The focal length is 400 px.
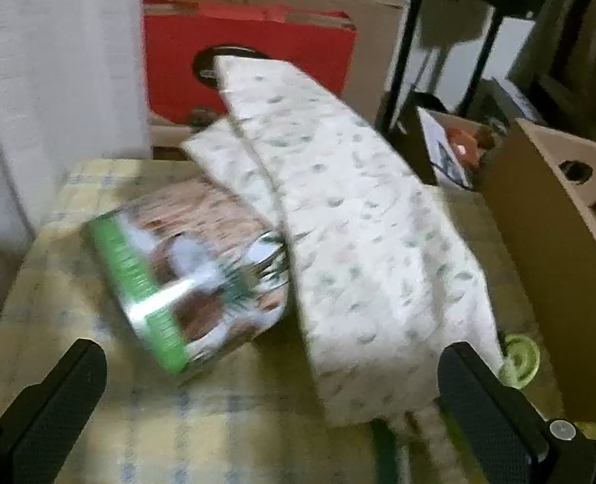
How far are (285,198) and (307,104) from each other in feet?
0.22

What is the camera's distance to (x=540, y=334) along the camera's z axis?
0.28 metres

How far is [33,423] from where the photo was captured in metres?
0.06

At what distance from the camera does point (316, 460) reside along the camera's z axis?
197 mm

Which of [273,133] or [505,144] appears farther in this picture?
[505,144]

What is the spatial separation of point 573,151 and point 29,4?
0.51m

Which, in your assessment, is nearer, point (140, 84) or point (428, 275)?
point (428, 275)

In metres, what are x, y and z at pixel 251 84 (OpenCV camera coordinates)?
(-0.026, -0.091, 0.215)

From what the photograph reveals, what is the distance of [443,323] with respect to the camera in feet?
0.65

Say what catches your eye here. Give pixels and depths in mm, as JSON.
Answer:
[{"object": "tipped tin", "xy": [191, 279], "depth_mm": 163}]

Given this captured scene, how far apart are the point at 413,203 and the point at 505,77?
3.459 feet

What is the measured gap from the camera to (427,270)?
0.21 m

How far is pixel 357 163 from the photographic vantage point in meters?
0.21

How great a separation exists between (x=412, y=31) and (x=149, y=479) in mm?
864

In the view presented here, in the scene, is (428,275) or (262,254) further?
(428,275)

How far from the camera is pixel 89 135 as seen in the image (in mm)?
380

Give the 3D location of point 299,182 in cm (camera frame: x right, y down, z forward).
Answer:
(0.1, -2.8, 18.9)

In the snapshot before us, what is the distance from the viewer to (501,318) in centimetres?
28.3
